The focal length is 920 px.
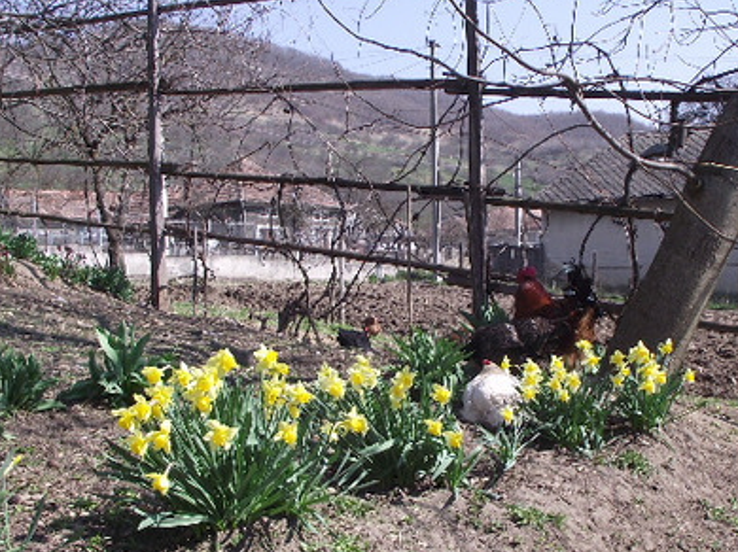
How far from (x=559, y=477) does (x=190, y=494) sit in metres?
1.62

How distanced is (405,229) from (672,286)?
9.45 ft

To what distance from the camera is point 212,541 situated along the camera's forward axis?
2758 millimetres

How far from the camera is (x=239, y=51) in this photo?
8.55 m

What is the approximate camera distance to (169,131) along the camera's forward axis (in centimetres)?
1119

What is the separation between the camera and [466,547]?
10.1 feet

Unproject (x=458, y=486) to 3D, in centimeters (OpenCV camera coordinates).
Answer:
(34, 79, 342)

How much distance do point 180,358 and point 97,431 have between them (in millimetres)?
1458

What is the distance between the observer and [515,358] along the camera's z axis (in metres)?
5.24

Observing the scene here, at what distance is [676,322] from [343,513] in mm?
2172

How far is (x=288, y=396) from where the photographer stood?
3.03m

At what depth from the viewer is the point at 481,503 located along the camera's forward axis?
3.36m

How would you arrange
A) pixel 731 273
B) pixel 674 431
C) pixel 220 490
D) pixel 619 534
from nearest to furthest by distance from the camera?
1. pixel 220 490
2. pixel 619 534
3. pixel 674 431
4. pixel 731 273

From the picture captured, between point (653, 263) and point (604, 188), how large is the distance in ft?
1.88

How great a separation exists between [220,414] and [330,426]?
406 mm

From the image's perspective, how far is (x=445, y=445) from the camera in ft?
11.0

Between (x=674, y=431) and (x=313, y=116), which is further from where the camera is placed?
(x=313, y=116)

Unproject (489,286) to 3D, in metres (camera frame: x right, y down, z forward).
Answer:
(0.81, 0.07, 6.14)

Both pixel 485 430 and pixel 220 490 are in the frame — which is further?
pixel 485 430

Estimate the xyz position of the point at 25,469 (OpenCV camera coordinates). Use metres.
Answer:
(-1.24, 0.70, 3.39)

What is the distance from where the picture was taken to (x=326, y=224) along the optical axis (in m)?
11.1

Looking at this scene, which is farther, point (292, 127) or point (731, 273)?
point (731, 273)

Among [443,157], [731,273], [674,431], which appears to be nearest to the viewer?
[674,431]
